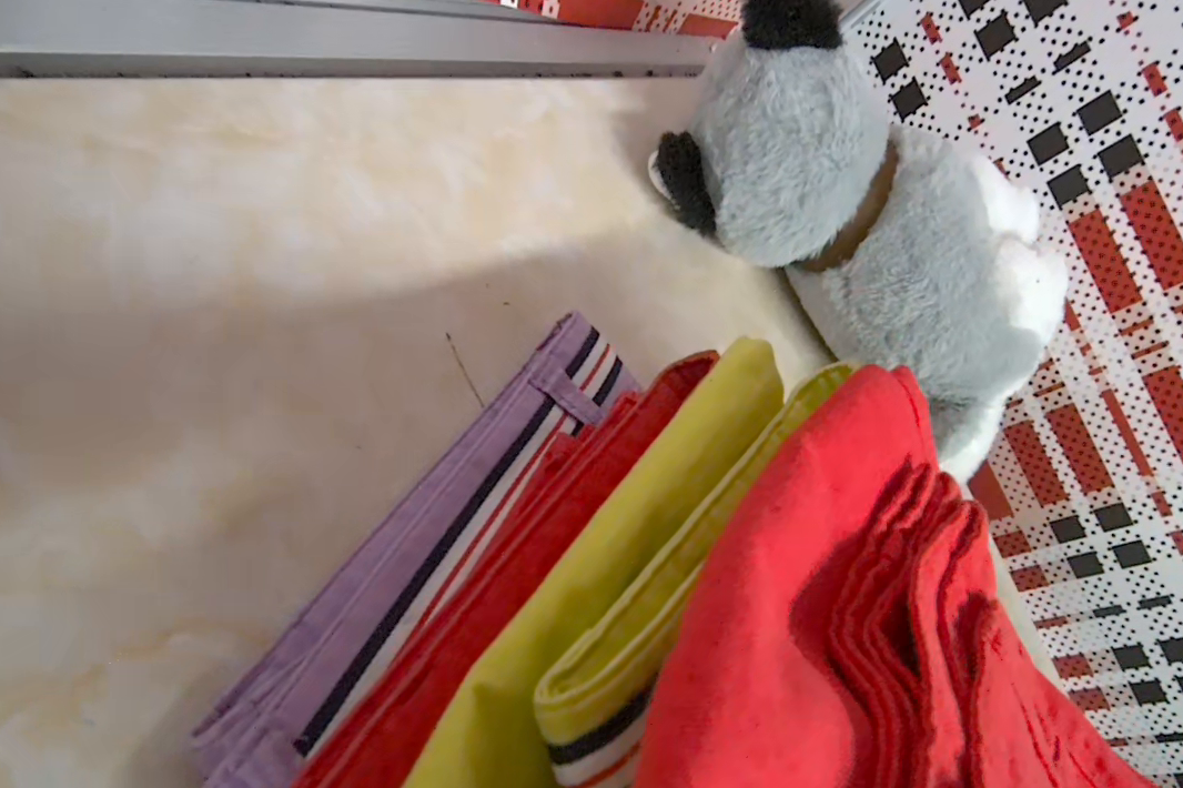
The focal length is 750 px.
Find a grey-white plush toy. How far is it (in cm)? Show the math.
Pixel: (898, 231)
Edge pixels: (709, 62), (1033, 367)
Apparent size = √((1033 - 709)² + (367 - 62)²) = 445 px
Real size ≈ 22.7 cm
Distance = focal length · real size / apparent size = 750 · 22.7 / 445 = 38.3 cm
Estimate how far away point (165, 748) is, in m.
0.177
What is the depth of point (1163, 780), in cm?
61.3
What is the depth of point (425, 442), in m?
0.252
